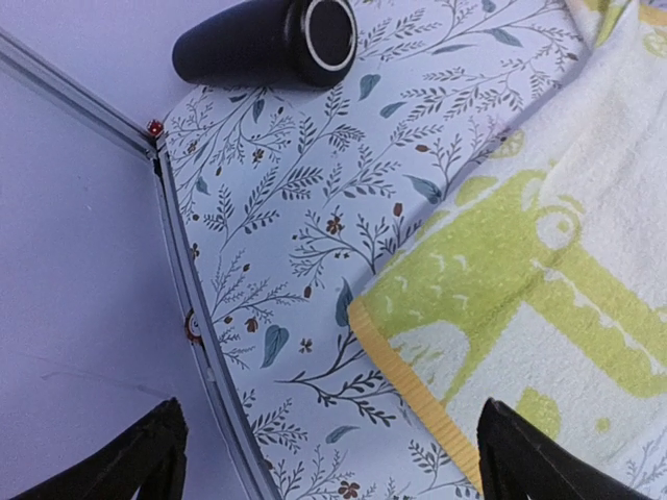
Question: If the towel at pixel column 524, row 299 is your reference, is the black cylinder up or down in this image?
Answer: up

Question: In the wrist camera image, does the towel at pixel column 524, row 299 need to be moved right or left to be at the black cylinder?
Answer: left

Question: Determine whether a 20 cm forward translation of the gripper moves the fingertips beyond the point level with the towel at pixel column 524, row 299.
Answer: Yes.

